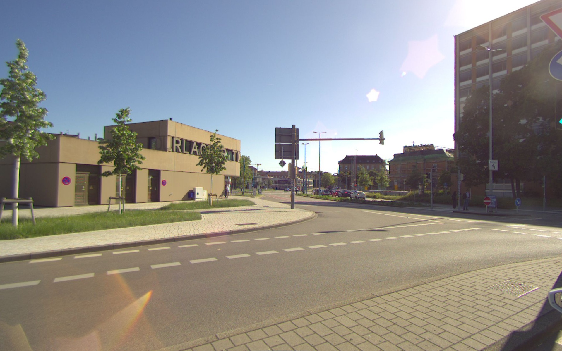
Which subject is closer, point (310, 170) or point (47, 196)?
point (47, 196)

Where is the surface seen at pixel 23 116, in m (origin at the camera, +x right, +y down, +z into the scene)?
(-8.65, -1.97, 9.61)

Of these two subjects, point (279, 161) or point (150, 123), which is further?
point (150, 123)

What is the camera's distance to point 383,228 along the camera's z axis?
1041 centimetres

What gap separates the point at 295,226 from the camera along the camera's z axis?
10958mm

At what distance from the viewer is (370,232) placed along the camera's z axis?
371 inches

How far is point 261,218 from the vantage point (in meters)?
12.8

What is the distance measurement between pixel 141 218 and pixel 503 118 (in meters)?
43.6

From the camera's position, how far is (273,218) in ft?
42.7

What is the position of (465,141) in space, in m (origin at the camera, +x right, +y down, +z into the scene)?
(26.28, -4.99, 41.52)

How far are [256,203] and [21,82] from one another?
16445 millimetres

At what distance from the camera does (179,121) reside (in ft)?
94.9

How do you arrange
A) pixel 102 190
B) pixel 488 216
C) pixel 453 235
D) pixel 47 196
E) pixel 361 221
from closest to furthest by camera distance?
pixel 453 235 < pixel 361 221 < pixel 488 216 < pixel 47 196 < pixel 102 190

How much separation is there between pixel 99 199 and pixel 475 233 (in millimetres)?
23334

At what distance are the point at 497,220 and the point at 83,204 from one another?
24.0 meters

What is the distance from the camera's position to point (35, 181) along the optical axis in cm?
1976

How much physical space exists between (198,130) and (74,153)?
13.2 metres

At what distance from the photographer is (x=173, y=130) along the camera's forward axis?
28151mm

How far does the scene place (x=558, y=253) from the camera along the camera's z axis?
19.1ft

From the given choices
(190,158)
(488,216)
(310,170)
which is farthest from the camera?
(310,170)

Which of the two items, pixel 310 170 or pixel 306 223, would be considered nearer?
pixel 306 223

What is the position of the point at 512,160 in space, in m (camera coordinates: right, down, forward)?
(27.81, -1.96, 34.91)

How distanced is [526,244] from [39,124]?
1525 cm
